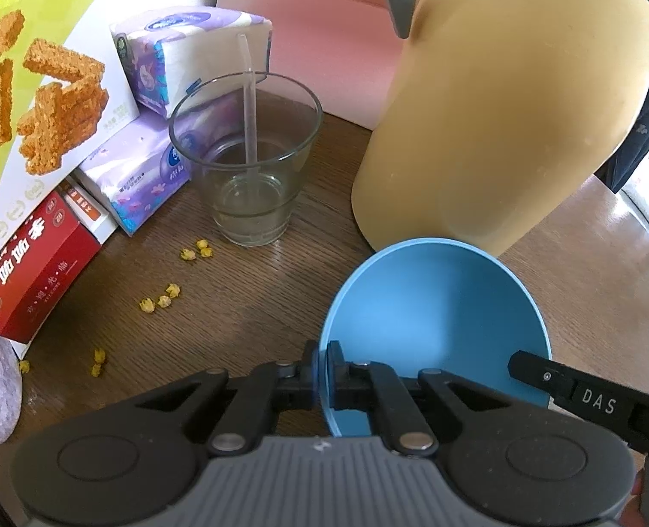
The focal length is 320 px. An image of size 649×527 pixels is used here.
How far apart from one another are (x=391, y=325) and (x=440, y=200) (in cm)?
8.9

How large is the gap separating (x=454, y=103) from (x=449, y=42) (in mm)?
30

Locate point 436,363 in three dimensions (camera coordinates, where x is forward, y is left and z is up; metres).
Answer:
(0.216, -0.081, -0.072)

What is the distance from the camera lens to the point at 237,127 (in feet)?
0.657

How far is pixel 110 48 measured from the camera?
0.140m

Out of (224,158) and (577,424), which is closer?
(577,424)

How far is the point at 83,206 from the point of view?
21.3 centimetres

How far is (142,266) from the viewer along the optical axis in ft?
0.733

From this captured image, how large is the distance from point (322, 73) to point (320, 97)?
2.8 centimetres

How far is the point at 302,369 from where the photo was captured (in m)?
0.106

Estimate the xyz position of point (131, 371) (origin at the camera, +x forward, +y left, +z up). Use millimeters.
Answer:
(191, 138, -77)

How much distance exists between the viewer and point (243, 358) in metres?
0.208

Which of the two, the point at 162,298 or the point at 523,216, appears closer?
the point at 523,216

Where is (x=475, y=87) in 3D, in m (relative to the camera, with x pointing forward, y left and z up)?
(0.113, -0.065, 0.077)

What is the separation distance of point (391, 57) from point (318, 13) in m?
0.088

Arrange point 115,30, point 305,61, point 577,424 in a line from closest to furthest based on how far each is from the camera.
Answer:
point 577,424 < point 115,30 < point 305,61

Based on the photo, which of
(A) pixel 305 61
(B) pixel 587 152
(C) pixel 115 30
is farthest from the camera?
(A) pixel 305 61

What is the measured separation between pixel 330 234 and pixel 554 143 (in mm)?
180

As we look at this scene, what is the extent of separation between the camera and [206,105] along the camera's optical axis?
18.4cm

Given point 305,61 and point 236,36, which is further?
point 305,61

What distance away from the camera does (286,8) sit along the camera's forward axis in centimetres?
25.4

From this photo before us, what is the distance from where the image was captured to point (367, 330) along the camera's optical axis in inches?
8.02

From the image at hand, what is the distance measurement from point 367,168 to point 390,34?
14.9cm
